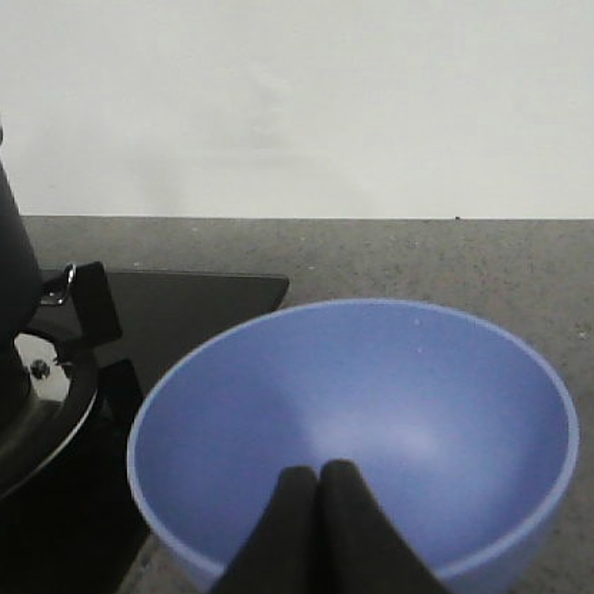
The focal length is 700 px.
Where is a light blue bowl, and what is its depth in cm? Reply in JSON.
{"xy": [454, 419], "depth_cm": 28.8}
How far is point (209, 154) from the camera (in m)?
0.556
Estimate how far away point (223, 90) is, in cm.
52.4
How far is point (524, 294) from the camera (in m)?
0.429
